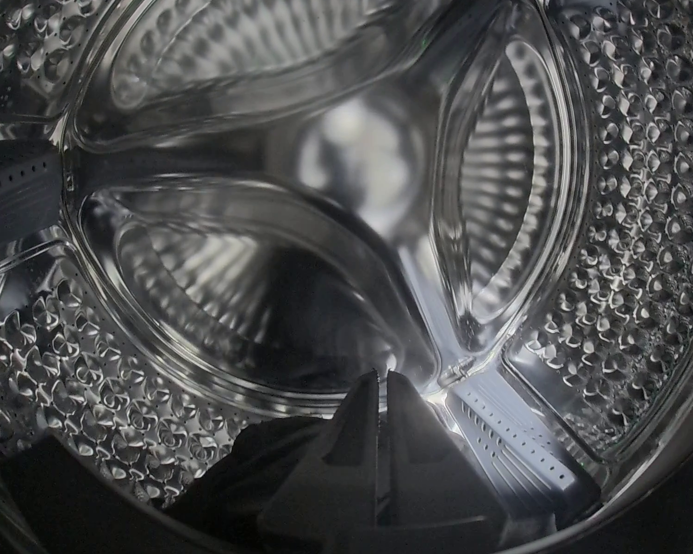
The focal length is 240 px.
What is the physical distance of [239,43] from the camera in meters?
0.109

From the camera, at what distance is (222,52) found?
11.1 cm

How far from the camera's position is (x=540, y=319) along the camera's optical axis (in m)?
0.220

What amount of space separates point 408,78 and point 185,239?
0.191 m

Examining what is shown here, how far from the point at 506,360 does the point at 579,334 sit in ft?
0.297

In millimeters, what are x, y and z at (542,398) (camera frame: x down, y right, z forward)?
(131, 191, 183)

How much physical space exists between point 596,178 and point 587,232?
0.197ft

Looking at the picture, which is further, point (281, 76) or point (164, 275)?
point (164, 275)

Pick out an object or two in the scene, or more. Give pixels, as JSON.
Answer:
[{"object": "drum", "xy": [655, 169]}]

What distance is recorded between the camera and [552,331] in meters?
0.203

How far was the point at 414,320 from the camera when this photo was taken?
20.7 cm

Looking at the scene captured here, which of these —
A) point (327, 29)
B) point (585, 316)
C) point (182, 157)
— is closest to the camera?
point (327, 29)

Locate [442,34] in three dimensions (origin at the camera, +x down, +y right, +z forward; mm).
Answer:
(-161, 60, 103)

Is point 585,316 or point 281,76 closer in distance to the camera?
point 281,76

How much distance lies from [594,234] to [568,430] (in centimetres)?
19.9

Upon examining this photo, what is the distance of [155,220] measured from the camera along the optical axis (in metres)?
0.156

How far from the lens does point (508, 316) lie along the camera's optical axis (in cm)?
24.3

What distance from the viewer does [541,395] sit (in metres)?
0.185
